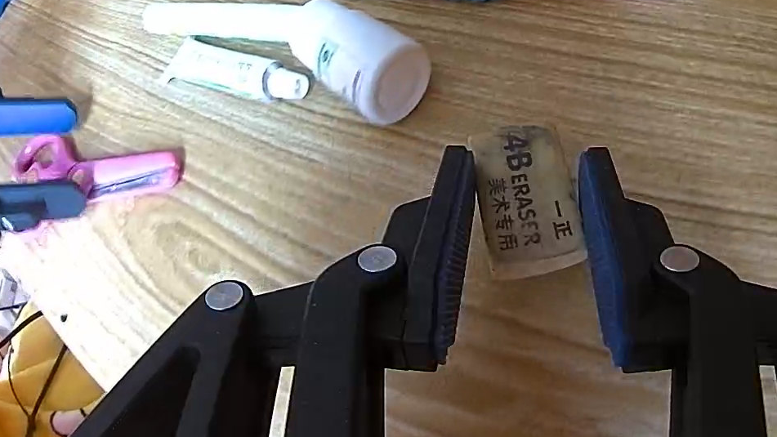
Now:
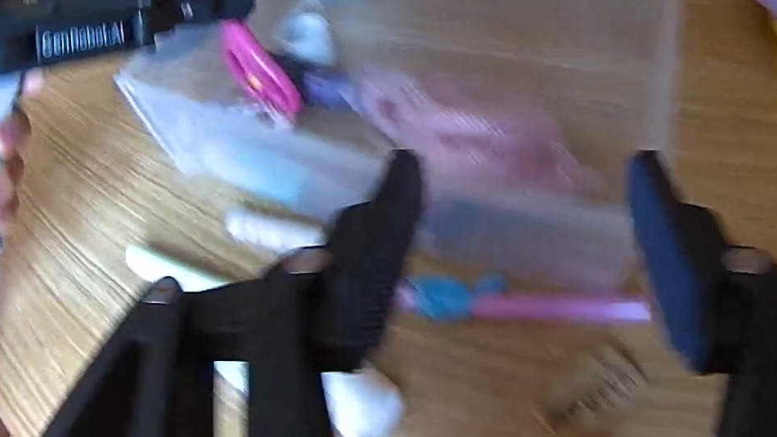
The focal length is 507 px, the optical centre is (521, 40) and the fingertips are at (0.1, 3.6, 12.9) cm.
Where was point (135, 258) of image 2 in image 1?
[152, 18]
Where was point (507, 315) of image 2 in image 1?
out of view
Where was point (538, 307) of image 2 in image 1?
out of view
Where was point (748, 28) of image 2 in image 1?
out of view
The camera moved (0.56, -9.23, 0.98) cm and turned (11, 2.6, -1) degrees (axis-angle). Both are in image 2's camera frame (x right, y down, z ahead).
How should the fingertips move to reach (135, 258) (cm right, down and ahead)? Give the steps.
Match in image 1: (152, 18)
Lens distortion: too large to triangulate
Depth ≈ 18.5 cm
Right of the camera ≈ -19.8 cm
Down from the camera ≈ 11.2 cm
Offset = (right, down, depth) − fingertips = (-19.8, 11.2, 18.5) − (0.1, 3.6, 12.9) = (-19.9, 7.6, 5.6) cm
Is that point where the fingertips would close? no
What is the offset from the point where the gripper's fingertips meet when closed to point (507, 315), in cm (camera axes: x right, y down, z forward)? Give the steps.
Match in image 1: out of view, so can't triangulate
Depth ≈ 18.3 cm
Right of the camera ≈ -0.5 cm
Down from the camera ≈ 11.1 cm
Offset = (right, down, depth) − fingertips = (-0.5, 11.1, 18.3) − (0.1, 3.6, 12.9) = (-0.6, 7.5, 5.4) cm
Is that point where the fingertips would close? no
